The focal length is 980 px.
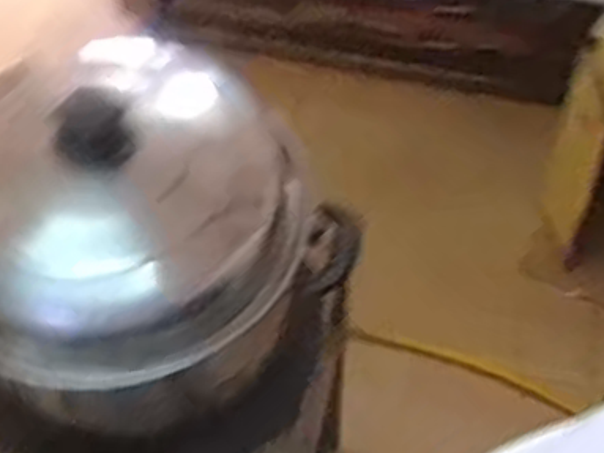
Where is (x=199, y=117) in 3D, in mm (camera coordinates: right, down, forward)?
(-78, -82, 740)

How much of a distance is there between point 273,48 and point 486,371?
2.748 ft

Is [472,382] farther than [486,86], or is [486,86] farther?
[486,86]

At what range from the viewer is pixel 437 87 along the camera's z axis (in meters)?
2.019

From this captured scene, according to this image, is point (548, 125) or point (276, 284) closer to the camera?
point (276, 284)

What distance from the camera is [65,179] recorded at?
0.678 m

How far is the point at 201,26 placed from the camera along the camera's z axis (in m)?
1.971

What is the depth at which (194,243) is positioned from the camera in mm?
714

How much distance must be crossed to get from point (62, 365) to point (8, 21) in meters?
1.500

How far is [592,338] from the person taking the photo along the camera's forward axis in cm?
173.6

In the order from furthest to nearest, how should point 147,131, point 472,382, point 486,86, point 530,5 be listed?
point 486,86 > point 530,5 > point 472,382 > point 147,131

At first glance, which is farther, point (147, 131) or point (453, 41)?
point (453, 41)

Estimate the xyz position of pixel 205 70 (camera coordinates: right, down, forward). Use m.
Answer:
(-0.073, -0.118, 0.743)

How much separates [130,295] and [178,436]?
19.8cm

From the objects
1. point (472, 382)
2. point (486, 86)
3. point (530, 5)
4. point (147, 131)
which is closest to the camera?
point (147, 131)

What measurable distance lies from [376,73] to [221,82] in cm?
131.9

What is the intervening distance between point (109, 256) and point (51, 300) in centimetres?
5.1

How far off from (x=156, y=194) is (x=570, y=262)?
3.690 ft

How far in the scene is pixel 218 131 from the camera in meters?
0.744

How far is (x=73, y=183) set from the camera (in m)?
0.680

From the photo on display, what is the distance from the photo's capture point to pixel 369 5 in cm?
193.3

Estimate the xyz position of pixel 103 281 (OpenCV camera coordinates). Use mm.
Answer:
(-142, 39, 693)

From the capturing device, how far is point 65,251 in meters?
0.683
